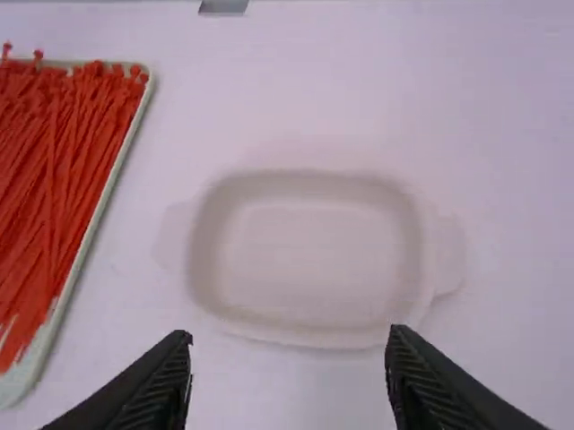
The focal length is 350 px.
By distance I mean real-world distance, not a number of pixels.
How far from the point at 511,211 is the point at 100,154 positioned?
0.40 m

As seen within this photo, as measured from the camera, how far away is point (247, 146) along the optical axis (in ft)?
1.20

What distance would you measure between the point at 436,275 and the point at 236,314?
161mm

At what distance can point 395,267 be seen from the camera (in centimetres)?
29.2

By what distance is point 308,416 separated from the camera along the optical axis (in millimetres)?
258

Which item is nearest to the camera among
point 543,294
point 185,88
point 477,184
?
point 543,294

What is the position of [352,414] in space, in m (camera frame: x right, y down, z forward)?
(0.047, 0.143, 0.255)

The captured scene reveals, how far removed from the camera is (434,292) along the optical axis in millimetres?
251

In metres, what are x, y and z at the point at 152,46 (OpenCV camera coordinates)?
(-0.174, -0.222, 0.446)

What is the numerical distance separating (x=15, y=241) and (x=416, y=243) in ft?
1.23

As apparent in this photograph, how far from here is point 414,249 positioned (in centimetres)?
28.1

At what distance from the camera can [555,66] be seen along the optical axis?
359 mm

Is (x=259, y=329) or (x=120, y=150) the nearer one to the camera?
(x=259, y=329)

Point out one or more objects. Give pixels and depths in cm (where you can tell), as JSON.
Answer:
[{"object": "empty white two-handled dish", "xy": [310, 255], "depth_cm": 30.6}, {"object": "small grey fixture", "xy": [223, 6]}, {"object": "pale green tray", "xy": [86, 242], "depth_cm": 33.0}]

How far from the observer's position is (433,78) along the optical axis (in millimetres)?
372

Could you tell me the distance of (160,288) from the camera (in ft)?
1.03

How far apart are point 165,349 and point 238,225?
251mm

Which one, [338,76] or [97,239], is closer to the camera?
[97,239]
